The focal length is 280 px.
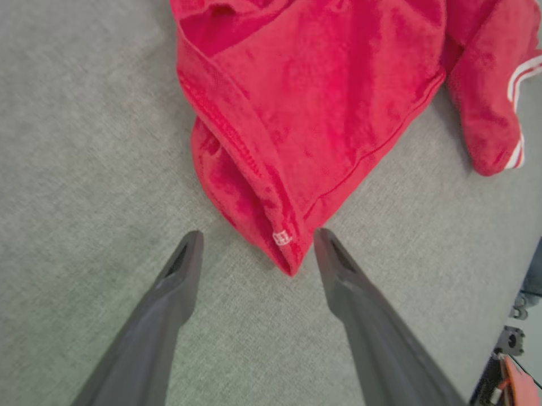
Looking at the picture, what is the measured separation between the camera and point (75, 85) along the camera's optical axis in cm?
12.4

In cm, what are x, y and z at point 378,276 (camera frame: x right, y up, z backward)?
(6.6, -4.5, -17.4)

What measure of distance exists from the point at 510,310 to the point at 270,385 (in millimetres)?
228

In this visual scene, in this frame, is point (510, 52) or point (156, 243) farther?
point (510, 52)

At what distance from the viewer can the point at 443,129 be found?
215 millimetres

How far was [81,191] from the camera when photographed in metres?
0.122

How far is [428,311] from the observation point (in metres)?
0.190

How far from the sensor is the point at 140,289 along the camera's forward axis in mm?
124

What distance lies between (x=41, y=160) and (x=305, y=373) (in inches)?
6.51

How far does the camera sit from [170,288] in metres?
0.076

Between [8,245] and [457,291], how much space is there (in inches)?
10.54

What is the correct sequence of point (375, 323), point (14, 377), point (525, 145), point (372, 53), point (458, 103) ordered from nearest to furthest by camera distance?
point (375, 323)
point (14, 377)
point (372, 53)
point (458, 103)
point (525, 145)

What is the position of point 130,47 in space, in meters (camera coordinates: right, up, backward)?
(-0.070, 0.077, -0.132)

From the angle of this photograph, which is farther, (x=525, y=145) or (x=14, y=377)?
(x=525, y=145)

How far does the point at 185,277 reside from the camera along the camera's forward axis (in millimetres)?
81

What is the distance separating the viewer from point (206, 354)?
0.130 meters

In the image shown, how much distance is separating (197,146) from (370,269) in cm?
12.4
